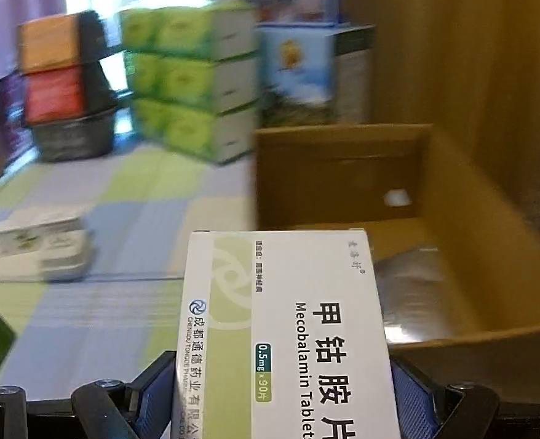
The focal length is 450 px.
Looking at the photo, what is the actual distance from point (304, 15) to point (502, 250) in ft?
1.64

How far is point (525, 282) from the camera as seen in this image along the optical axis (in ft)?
1.07

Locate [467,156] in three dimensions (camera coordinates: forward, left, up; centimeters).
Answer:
(94.2, -42.9, 14.4)

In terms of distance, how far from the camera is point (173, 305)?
0.47m

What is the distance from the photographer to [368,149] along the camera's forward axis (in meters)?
0.52

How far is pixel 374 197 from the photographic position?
56.0 cm

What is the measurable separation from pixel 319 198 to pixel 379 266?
150 millimetres

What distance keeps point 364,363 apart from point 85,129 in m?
0.74

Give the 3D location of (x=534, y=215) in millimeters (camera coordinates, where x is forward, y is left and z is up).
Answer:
(871, -560, 16)

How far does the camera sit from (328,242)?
16.2 centimetres

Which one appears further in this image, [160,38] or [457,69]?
[457,69]

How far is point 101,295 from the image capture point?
482 mm

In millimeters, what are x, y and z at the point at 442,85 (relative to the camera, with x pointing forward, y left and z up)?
(857, -342, 273)

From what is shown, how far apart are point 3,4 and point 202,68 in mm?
1327

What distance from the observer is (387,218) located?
576 mm

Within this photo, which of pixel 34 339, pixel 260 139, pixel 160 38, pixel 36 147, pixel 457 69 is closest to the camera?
pixel 34 339

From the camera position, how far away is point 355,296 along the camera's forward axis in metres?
0.15

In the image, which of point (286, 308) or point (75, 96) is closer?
point (286, 308)

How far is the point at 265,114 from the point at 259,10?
7.07 inches

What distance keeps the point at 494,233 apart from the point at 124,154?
2.088 ft

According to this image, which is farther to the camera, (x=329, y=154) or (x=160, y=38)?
(x=160, y=38)

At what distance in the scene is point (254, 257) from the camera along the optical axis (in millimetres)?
158

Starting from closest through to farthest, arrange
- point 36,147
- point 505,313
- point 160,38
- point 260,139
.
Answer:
point 505,313, point 260,139, point 160,38, point 36,147
